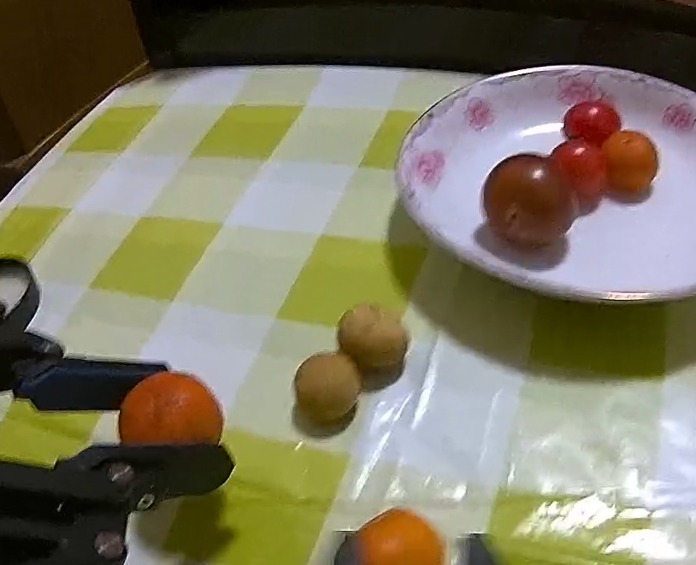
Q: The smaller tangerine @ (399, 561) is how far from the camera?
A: 14 centimetres
